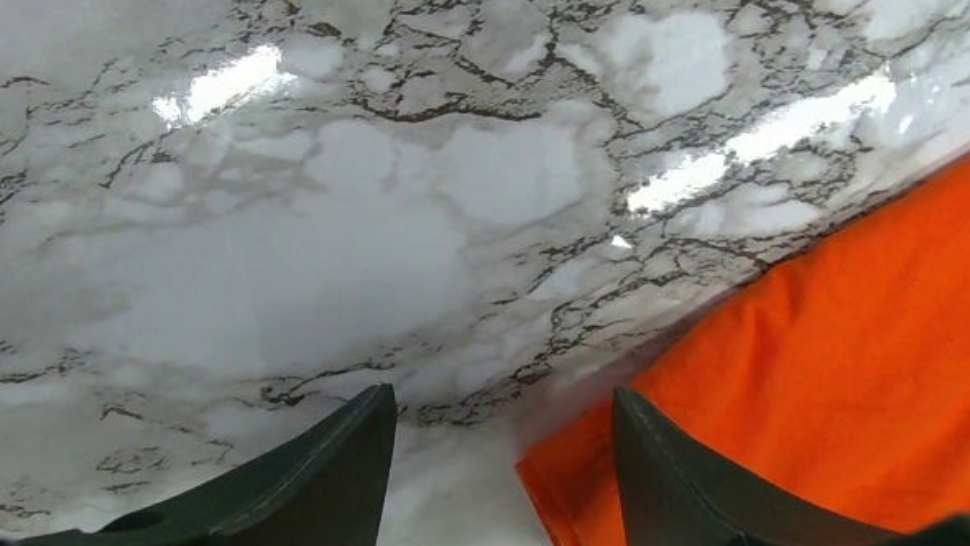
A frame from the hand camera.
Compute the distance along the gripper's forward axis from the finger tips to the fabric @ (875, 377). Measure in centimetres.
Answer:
About 2.3 centimetres, forward only.
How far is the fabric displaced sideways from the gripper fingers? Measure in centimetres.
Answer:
10.5 centimetres right.
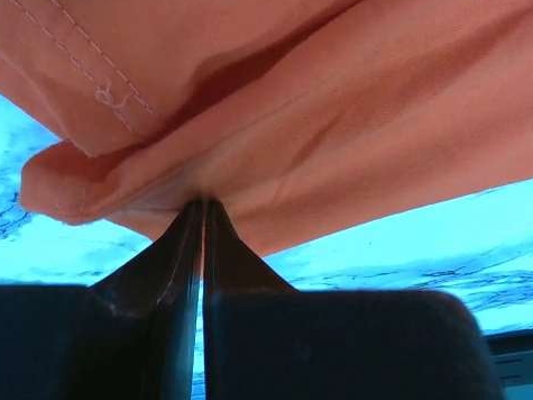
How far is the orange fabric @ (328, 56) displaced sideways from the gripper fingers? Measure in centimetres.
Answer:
3.0 centimetres right.
